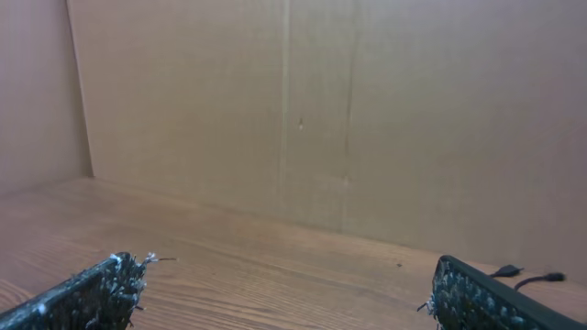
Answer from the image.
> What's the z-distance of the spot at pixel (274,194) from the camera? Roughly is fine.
About 69 centimetres
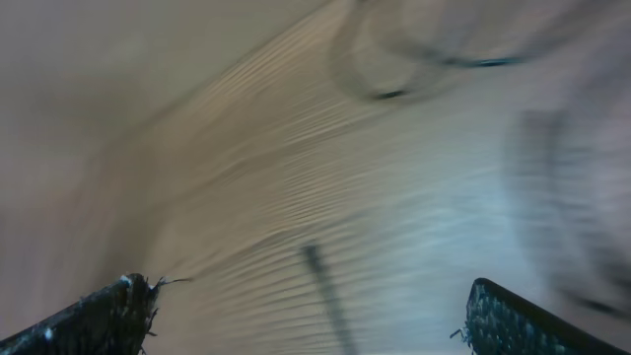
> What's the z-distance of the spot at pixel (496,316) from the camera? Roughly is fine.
About 8 centimetres
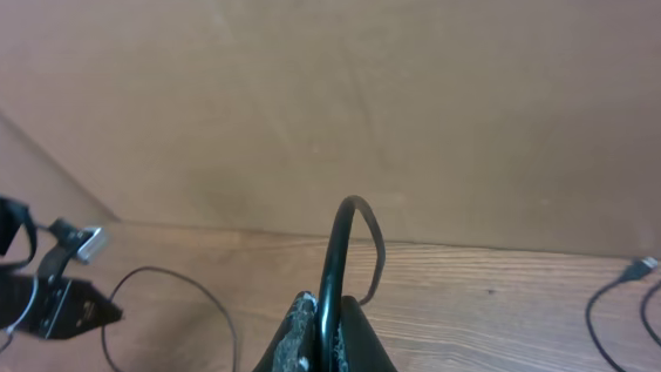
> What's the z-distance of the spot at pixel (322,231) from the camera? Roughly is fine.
About 72 centimetres
